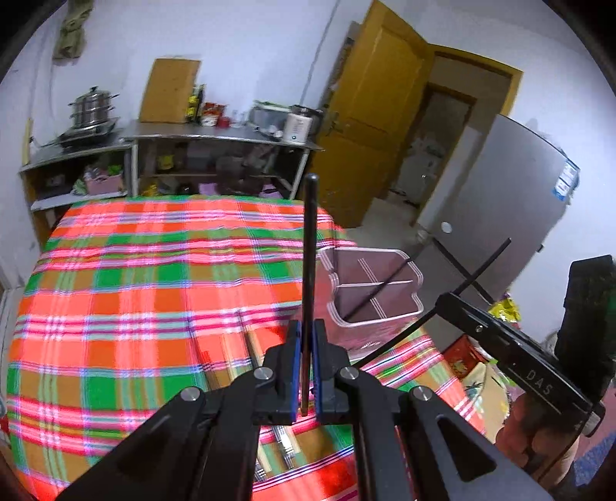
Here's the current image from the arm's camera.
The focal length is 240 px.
Tell me the distance from the viewpoint to point x=184, y=186. [meters] Just the number.
1.40
So how far away from us is point x=264, y=374 in this picture? [meters] Just the number.
0.08
Need depth of point x=192, y=156 from the camera. [meters] Just the number.
1.28
In this picture, how far from the camera is point x=248, y=134? [meters] Just the number.
1.18
